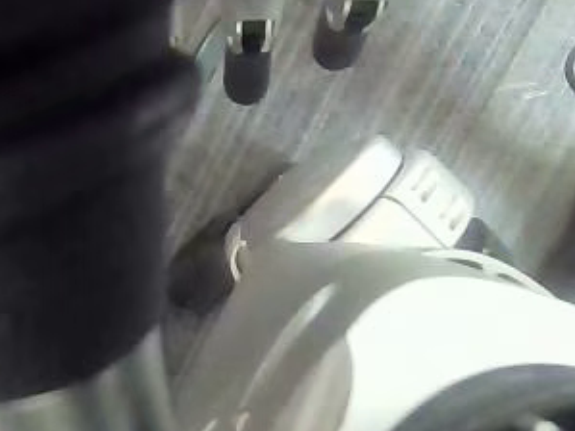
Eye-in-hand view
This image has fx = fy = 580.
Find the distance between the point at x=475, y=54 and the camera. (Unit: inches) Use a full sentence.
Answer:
The picture puts the point at x=475, y=54 at a depth of 24.6 inches.
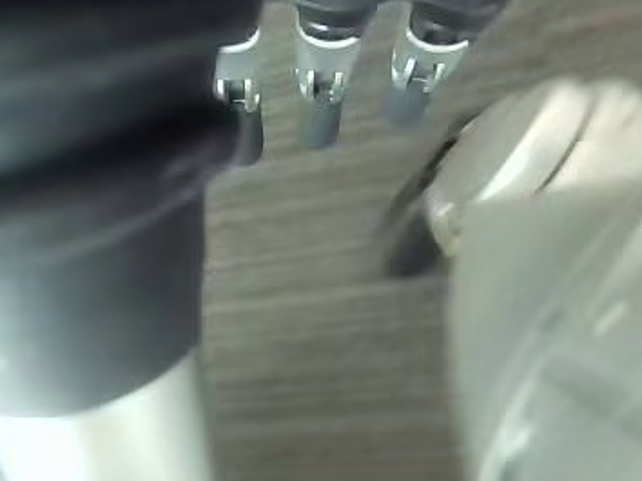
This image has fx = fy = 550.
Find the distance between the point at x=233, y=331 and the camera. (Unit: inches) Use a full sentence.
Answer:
The picture puts the point at x=233, y=331 at a depth of 24.8 inches.
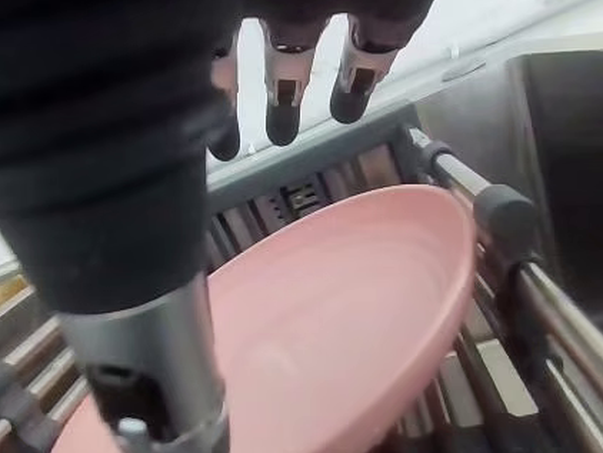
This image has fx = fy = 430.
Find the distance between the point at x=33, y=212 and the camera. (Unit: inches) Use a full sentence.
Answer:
The picture puts the point at x=33, y=212 at a depth of 1.9 inches.
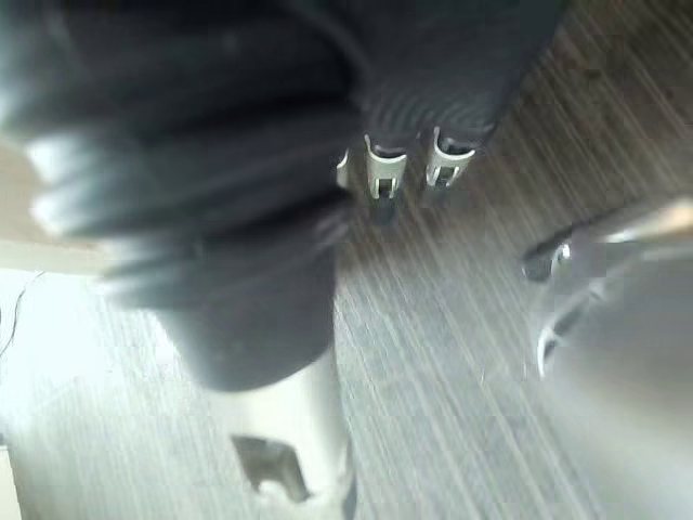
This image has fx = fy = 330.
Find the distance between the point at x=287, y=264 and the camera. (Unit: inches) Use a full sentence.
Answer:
The picture puts the point at x=287, y=264 at a depth of 2.4 inches.
